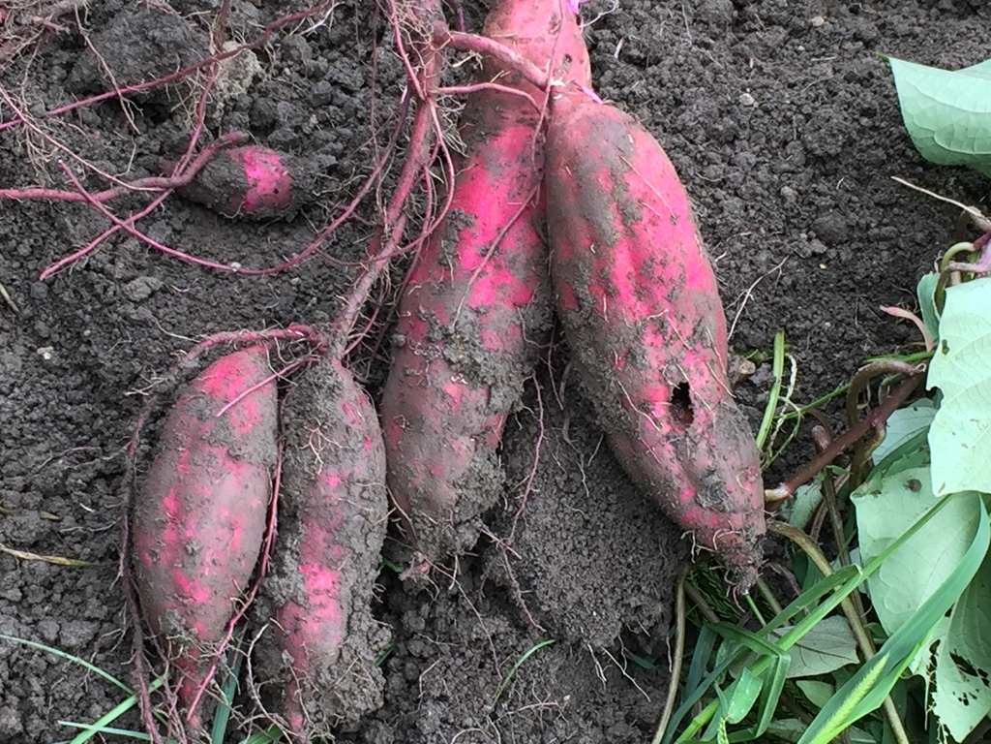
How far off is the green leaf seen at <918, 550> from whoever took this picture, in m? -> about 0.568 metres
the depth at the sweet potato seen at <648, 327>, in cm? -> about 56.9 centimetres
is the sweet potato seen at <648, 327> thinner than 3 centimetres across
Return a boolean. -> false
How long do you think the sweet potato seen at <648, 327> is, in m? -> about 0.208 metres
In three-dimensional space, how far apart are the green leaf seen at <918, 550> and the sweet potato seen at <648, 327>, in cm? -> about 13.9 centimetres
